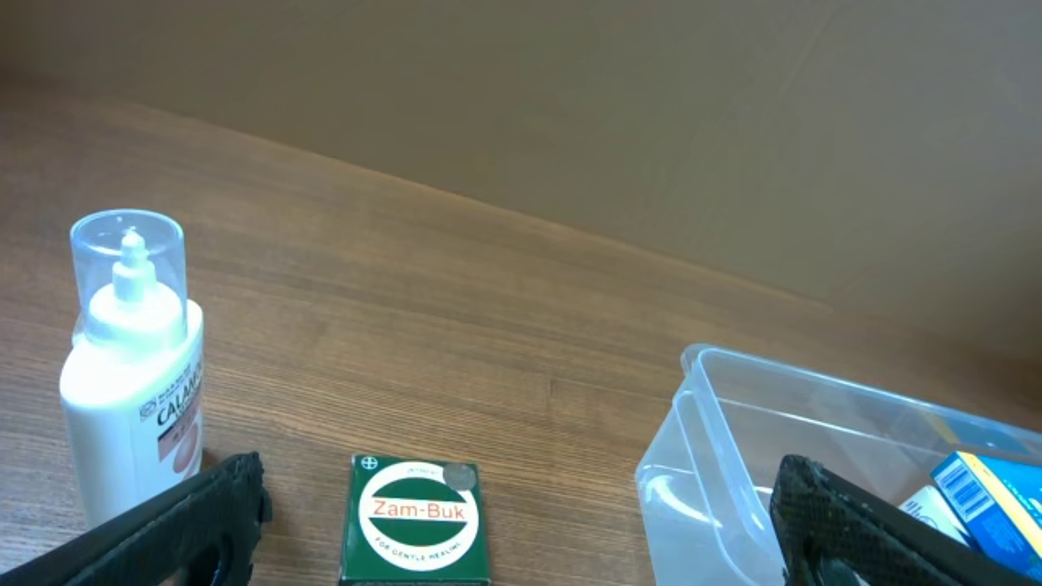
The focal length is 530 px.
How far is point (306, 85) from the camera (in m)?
0.545
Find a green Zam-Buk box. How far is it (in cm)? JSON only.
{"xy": [414, 526], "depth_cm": 23.6}
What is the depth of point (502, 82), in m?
0.541
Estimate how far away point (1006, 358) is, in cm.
74.1
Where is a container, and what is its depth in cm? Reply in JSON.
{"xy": [761, 409], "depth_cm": 31.8}
